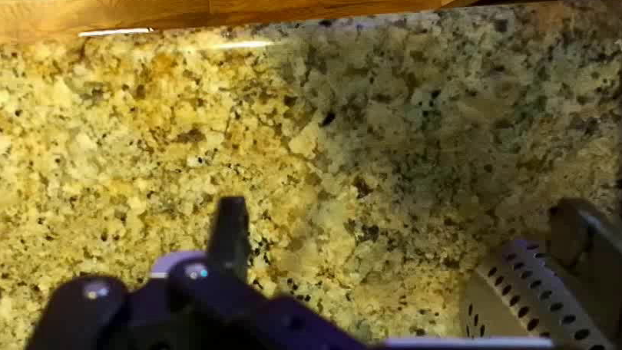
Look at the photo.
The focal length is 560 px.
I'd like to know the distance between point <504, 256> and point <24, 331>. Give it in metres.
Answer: 0.359 metres
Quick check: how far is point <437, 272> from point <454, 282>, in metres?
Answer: 0.015 metres
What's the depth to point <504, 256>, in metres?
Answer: 0.382 metres
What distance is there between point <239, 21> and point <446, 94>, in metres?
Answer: 0.936 metres
